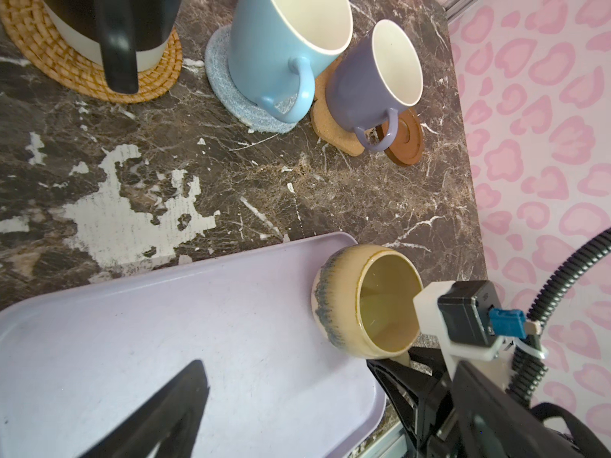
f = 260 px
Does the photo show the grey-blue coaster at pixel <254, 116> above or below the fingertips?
above
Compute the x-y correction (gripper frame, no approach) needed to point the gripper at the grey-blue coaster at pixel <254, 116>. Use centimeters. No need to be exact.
7 centimeters to the left; 7 centimeters up
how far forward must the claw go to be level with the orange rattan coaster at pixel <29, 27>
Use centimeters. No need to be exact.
15 centimeters
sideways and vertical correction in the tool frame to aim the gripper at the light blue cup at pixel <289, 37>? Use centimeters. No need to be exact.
2 centimeters to the left; 12 centimeters up
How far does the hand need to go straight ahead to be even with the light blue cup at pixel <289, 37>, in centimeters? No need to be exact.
15 centimeters
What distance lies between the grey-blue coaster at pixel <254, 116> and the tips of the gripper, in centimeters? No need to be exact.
24 centimeters
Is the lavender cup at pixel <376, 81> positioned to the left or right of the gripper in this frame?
right
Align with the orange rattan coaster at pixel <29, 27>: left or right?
left
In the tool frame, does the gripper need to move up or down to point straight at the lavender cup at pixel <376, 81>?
up
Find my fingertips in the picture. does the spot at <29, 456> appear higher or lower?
lower
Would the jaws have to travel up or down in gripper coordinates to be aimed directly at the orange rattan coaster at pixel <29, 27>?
up
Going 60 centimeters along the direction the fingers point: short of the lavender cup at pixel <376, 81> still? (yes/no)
no
